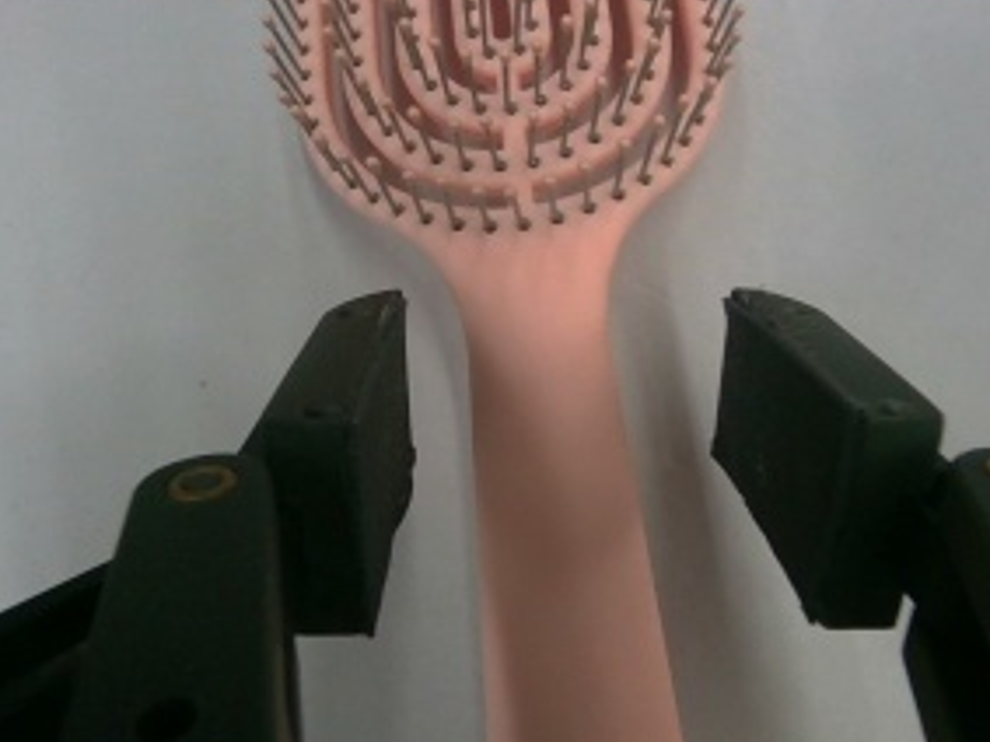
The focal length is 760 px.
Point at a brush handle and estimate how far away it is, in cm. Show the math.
Pixel: (578, 687)
Edges: (480, 531), (641, 520)
Size in pixels = sqrt((641 - 480)^2 + (531 - 520)^2) = 161 px
Actual size: about 2.1 cm
Distance = focal length * actual size / size in pixels = 760 * 2.1 / 161 = 9.9 cm
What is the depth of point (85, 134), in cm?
13.7
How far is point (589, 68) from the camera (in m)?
0.10
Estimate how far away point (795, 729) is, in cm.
12.0
